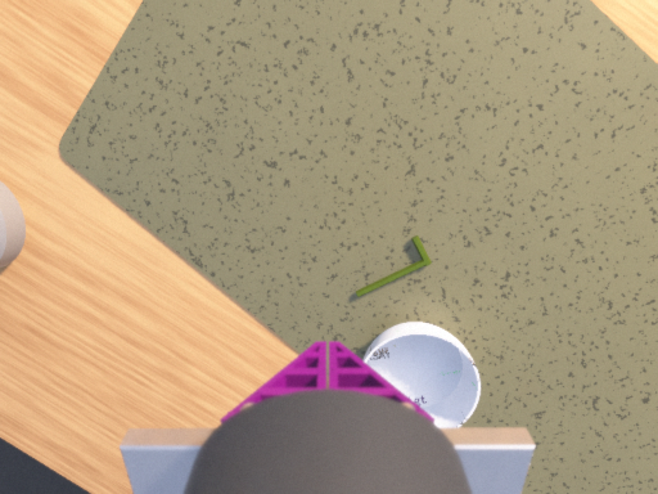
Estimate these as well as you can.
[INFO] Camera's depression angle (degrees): 75
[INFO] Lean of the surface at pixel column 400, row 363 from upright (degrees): 90
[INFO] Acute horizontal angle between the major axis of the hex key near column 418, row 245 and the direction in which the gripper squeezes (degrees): 29
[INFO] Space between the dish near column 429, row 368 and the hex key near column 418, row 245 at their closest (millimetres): 33
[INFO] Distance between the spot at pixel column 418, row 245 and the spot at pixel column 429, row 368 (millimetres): 106
